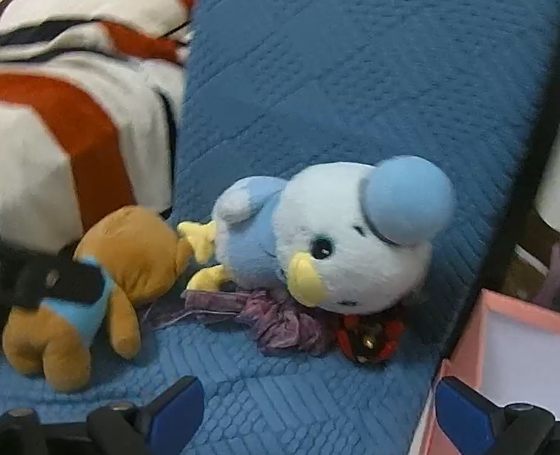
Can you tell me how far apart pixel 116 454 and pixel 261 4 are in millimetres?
421

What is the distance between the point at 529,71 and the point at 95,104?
17.68 inches

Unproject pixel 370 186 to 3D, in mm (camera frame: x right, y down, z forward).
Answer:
(61, -29, 301)

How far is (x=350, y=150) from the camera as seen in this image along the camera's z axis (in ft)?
1.34

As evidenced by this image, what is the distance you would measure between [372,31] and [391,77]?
1.79 inches

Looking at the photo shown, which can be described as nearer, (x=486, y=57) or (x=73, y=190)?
(x=486, y=57)

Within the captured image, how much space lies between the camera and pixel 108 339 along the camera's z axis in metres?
0.38

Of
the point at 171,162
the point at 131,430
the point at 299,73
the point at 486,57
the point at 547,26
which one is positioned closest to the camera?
the point at 131,430

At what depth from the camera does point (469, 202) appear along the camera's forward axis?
14.14 inches

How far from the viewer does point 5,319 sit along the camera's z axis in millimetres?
365

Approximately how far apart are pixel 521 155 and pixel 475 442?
0.892ft

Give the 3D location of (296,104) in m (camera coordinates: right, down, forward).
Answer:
(0.015, -0.119, 0.420)

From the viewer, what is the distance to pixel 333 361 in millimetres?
395

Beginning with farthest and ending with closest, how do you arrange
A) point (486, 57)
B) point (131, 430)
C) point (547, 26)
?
point (486, 57)
point (547, 26)
point (131, 430)

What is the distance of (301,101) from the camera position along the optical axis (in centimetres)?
41.7

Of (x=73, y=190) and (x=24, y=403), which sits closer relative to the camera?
(x=24, y=403)

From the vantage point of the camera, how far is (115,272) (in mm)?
384

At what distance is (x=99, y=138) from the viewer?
472 mm

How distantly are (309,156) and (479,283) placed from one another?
7.95 inches

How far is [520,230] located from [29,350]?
0.40 meters

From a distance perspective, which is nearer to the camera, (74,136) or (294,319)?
(294,319)

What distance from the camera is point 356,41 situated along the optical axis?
370 mm

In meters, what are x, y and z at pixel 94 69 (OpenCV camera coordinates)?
(-0.242, -0.209, 0.522)
